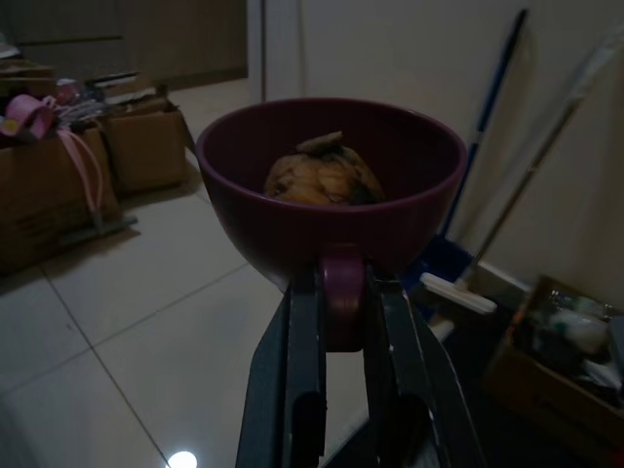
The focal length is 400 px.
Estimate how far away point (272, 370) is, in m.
0.07
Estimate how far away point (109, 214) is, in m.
1.20
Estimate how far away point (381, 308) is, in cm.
8.0
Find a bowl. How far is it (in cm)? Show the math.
Location: (331, 186)
Edge pixels: (204, 131), (430, 239)
Apparent size = sqrt((430 - 204)**2 + (239 - 131)**2) = 250 px
Physical size ~ 8.3 cm
Depth = focal length * physical size / apparent size = 400 * 8.3 / 250 = 13.3 cm
